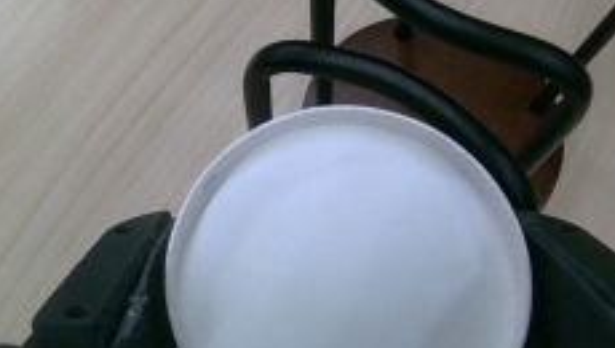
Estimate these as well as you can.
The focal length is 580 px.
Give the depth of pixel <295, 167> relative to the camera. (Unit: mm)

85 millimeters

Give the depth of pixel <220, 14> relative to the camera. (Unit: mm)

273 millimeters

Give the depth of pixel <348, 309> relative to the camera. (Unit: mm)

78 millimeters

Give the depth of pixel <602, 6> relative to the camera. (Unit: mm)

279 millimeters

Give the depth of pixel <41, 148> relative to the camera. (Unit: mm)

246 millimeters

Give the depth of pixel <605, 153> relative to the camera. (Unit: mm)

251 millimeters

